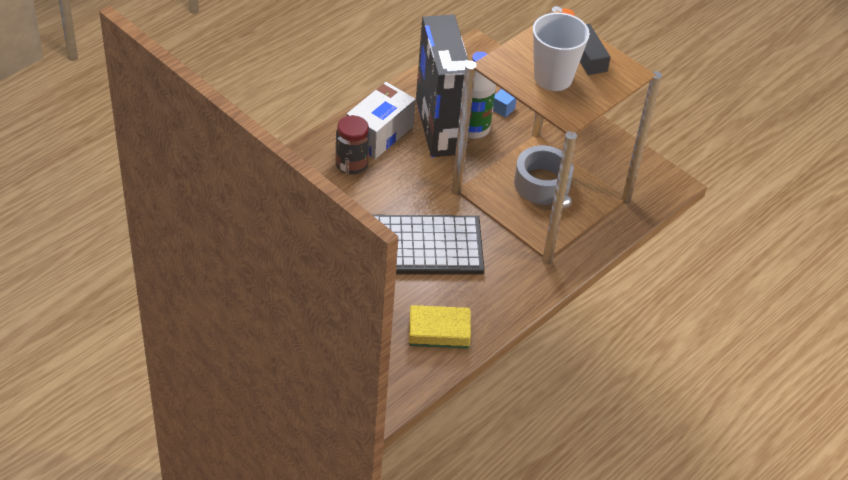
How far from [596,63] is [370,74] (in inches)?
66.16

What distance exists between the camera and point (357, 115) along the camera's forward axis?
2.652 meters

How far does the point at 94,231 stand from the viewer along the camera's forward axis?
11.705ft

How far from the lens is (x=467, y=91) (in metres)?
2.445

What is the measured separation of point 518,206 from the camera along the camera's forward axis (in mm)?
2618

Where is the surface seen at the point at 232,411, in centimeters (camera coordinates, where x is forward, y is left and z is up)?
(259.6, 34.3, -30.7)

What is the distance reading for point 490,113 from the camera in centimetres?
270.8

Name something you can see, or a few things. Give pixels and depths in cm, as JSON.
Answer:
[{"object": "cup", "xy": [558, 49], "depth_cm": 229.8}, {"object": "sponge", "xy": [439, 326], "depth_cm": 239.3}]

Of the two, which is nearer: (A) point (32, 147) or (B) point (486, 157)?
(B) point (486, 157)

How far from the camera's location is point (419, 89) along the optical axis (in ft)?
9.006

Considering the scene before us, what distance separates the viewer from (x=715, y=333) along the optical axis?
11.402 ft

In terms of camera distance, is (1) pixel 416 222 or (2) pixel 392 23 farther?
(2) pixel 392 23

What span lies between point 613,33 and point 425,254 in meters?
1.873

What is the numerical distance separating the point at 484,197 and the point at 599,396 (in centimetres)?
87.7

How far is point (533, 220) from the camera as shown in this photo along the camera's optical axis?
102.27 inches

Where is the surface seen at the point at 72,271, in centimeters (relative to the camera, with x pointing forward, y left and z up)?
(347.9, 84.3, -7.6)

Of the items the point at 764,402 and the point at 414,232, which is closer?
the point at 414,232

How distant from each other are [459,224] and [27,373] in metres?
1.235
